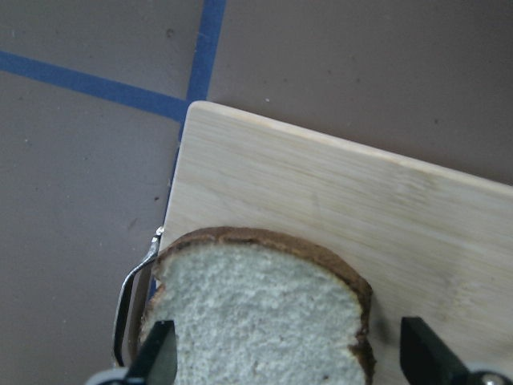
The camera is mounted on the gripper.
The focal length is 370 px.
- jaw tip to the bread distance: 1.3 centimetres
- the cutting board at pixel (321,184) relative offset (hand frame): right 1.3 centimetres, then up 6.2 centimetres, then back 0.6 centimetres
